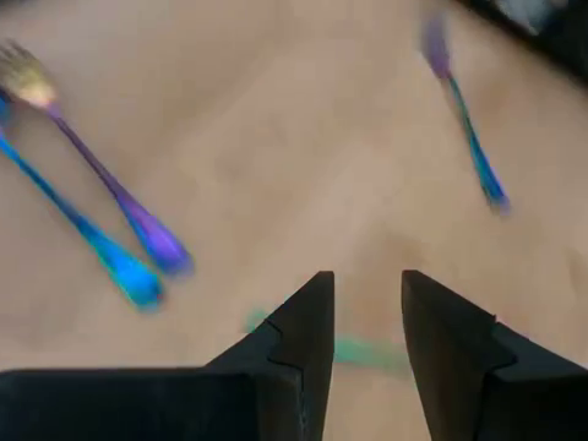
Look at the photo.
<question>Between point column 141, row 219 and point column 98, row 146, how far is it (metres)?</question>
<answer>0.059 m.</answer>
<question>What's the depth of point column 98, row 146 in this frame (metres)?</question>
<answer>0.265 m.</answer>
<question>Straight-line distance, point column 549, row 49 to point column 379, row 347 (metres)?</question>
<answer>0.367 m.</answer>
